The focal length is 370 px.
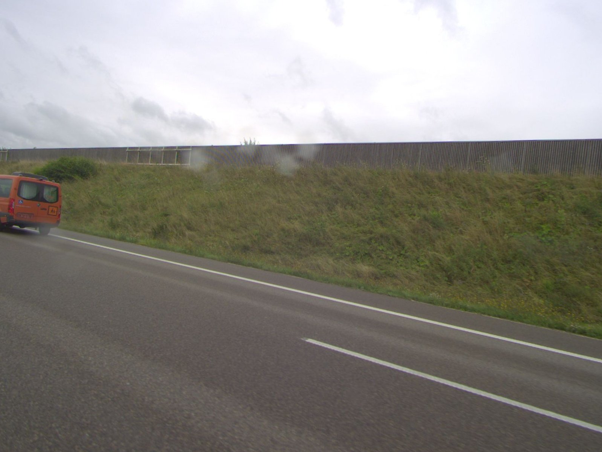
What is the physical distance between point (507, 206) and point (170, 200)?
2304cm

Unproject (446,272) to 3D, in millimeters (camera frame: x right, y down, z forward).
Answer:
(6058, 1856, 15435)

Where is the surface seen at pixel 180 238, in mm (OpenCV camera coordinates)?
(-7369, 777, 22749)

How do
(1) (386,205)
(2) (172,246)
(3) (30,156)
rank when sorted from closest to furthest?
(2) (172,246) < (1) (386,205) < (3) (30,156)

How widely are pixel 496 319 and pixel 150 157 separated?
123 ft

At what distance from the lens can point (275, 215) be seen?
2296 centimetres

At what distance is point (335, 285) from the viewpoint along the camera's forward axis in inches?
500

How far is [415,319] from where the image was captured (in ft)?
27.3

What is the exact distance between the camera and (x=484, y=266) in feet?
49.1

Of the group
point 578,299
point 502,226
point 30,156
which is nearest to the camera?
point 578,299

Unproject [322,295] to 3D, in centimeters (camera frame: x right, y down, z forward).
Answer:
(59, 181, 997)

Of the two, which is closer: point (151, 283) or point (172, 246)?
point (151, 283)

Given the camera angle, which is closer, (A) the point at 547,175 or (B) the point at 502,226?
(B) the point at 502,226

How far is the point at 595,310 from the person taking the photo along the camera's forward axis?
477 inches

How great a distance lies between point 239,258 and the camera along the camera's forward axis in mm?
17050

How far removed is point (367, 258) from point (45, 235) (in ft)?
48.3

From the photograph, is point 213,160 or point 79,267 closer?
point 79,267

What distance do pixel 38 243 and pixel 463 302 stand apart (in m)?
14.9

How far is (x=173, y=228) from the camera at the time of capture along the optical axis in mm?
24365

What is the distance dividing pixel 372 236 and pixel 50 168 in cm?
3682

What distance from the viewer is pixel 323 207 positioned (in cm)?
2224

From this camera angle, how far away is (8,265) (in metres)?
8.33

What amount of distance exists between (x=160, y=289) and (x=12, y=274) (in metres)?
2.83
